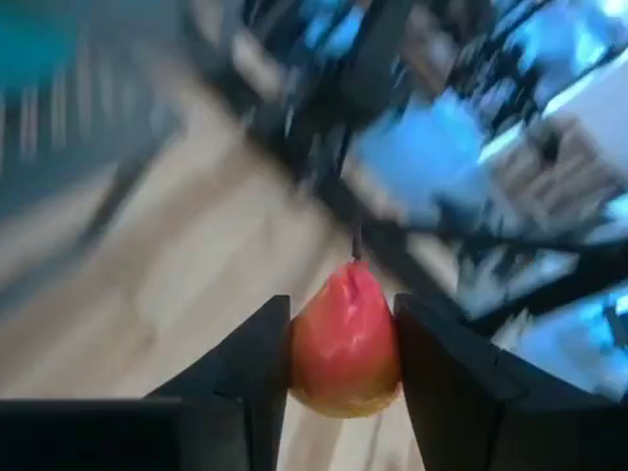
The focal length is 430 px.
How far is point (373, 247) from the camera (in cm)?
56.9
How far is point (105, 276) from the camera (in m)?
0.302
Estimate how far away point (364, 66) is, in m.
0.467
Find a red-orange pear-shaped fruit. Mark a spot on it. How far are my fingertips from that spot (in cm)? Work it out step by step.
Where the fingertips would meet: pixel (348, 313), depth: about 11.0 cm
Red-orange pear-shaped fruit: pixel (346, 346), depth: about 9.0 cm
Forward = object depth - fingertip depth = 9.0 - 11.0 = -2.0 cm
Right of the fingertips: about -0.2 cm
Down from the fingertips: about 0.3 cm
Distance = sqrt(forward^2 + right^2 + down^2) = sqrt((-2.0)^2 + (-0.2)^2 + 0.3^2) = 2.0 cm
